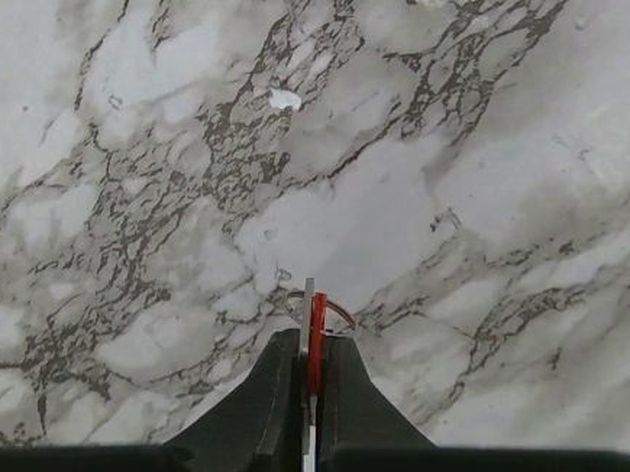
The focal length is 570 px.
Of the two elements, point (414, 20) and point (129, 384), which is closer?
point (414, 20)

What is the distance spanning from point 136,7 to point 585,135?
0.124 metres

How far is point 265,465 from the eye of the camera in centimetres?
6.7

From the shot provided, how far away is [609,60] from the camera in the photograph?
0.147m

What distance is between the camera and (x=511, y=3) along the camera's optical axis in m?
0.145

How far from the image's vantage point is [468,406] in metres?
0.178

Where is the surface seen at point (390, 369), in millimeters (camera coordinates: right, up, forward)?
(24, -42, 176)

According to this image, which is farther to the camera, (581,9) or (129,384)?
(129,384)

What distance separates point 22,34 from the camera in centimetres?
15.5

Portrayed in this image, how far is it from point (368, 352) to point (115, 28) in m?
0.115

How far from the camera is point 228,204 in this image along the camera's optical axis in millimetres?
164

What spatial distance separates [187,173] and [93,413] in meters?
0.088

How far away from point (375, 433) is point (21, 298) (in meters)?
0.138

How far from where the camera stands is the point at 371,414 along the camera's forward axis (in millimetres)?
88

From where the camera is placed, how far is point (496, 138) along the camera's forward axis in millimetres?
154

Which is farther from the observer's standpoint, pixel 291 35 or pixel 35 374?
pixel 35 374

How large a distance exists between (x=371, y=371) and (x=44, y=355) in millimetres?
104

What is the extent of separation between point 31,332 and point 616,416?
189 millimetres

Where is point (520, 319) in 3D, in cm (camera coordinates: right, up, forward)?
(6.3, -2.5, 16.8)

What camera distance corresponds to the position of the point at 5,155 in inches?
6.48

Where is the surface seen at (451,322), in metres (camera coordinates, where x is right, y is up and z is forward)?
(0.041, -0.026, 0.170)
